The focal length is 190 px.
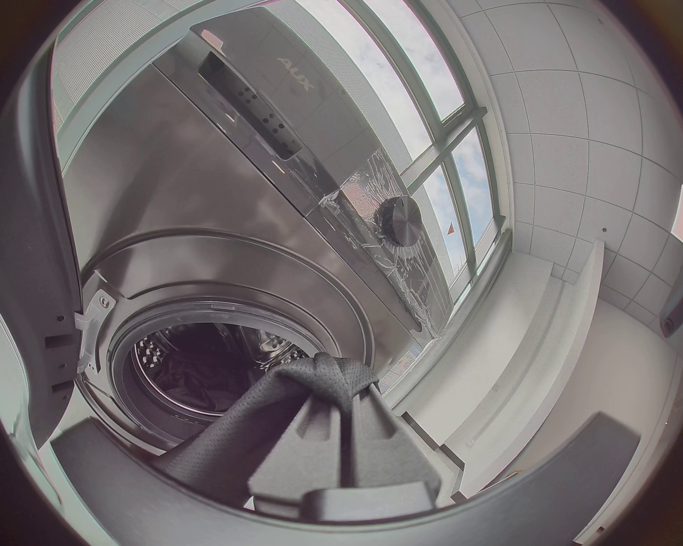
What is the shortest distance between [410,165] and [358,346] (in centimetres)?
127.9

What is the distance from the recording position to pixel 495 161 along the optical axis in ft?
4.884

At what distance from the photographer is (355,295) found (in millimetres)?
218

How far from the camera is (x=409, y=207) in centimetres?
19.6

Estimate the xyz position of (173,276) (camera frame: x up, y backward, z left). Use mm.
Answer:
(-3, -129, 149)

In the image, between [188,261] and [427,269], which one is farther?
[427,269]

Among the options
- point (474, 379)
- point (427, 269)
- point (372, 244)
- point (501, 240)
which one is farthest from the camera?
point (501, 240)

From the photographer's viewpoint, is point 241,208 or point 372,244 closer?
point 241,208

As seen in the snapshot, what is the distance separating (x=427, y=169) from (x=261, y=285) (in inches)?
49.18

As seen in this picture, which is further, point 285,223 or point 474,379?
point 474,379

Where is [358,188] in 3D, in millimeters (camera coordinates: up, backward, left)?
(80, -166, -17)

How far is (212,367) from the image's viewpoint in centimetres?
38.0

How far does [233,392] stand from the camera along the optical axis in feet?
1.141

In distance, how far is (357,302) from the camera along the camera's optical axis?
225 mm

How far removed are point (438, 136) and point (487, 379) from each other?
7.808ft

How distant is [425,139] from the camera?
1091 millimetres

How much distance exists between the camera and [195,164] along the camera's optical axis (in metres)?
0.103

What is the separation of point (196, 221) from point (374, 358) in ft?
0.977

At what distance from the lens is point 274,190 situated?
13.8cm

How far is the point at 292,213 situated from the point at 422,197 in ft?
4.465

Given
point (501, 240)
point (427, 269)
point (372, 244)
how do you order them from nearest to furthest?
point (372, 244) < point (427, 269) < point (501, 240)

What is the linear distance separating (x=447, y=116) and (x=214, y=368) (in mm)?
2014

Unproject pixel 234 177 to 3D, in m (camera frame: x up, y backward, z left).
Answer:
(0.073, -0.121, 0.082)
